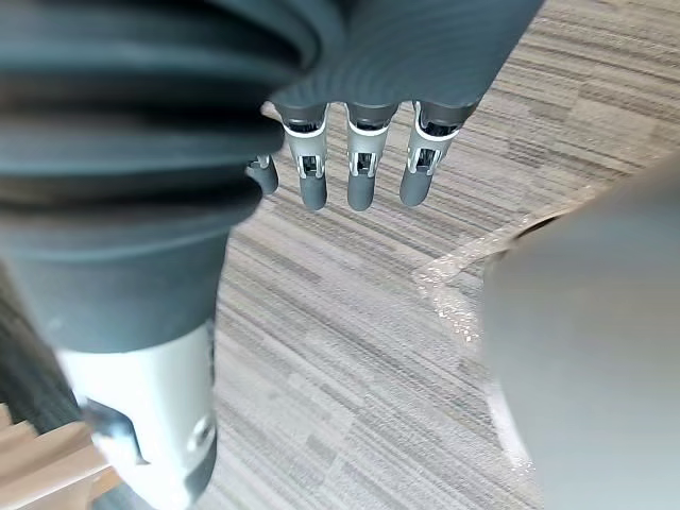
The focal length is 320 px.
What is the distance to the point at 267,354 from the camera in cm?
68.7

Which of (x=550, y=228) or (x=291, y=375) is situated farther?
(x=291, y=375)

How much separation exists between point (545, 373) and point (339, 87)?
0.10m

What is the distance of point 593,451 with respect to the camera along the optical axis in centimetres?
8.2

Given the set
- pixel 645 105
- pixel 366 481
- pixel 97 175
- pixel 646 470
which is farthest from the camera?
pixel 366 481

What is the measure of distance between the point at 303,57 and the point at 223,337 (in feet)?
2.44

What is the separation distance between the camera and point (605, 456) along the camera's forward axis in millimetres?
80

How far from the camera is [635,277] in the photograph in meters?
0.09

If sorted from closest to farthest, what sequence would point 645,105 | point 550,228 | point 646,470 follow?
point 646,470, point 550,228, point 645,105

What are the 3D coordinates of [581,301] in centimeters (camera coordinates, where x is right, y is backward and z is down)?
(7.3, -9.3, 1.0)

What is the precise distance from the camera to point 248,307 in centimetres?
71.3

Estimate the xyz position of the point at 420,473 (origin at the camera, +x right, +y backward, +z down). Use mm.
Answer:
(154, -558, 358)

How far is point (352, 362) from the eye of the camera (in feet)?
2.02

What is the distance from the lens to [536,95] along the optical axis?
0.51 metres

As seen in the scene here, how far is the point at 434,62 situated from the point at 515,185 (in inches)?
20.97

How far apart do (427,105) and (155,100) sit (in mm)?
83

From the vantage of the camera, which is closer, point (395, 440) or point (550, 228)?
point (550, 228)

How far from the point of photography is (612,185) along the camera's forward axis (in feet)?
1.54

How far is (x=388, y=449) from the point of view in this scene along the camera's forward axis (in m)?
0.58

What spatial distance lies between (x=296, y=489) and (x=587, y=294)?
71.9cm

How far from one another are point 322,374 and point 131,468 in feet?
1.93

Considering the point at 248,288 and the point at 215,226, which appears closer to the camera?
the point at 215,226

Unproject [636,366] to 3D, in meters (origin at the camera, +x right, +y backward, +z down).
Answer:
(0.076, -0.078, 0.024)
